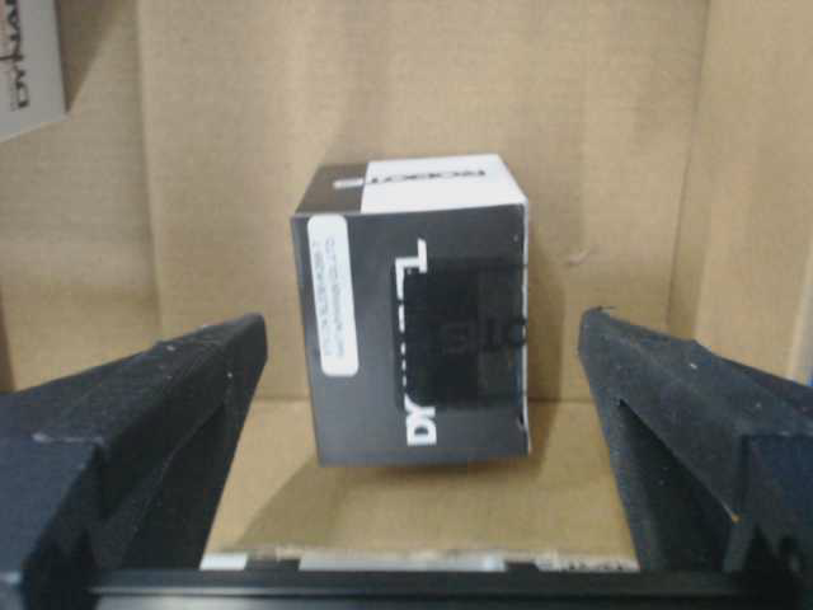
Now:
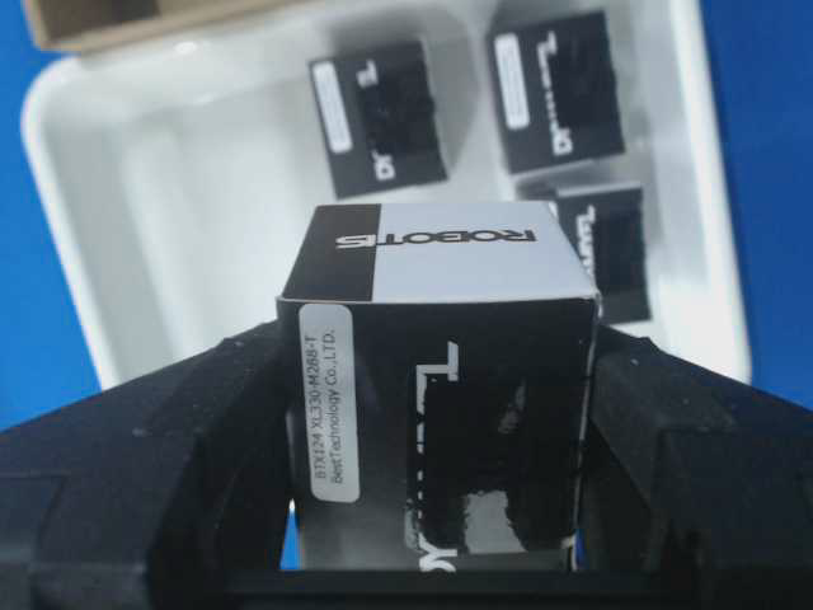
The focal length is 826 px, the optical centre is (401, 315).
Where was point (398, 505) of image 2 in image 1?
moved
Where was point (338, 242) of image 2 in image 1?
moved
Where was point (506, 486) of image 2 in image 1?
moved
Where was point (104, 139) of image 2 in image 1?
out of view
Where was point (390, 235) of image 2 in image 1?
moved
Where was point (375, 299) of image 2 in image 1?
moved
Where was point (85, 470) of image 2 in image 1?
on the gripper
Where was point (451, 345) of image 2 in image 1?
moved
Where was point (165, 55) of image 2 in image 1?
out of view
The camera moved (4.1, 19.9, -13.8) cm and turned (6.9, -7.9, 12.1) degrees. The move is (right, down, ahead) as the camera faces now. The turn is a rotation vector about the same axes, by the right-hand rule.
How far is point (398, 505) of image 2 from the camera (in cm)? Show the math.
Same point in image 1: it moved, so can't triangulate
Depth by eye: about 14.1 cm
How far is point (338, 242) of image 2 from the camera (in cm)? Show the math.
Same point in image 1: it moved, so can't triangulate
Depth by eye: about 15.4 cm
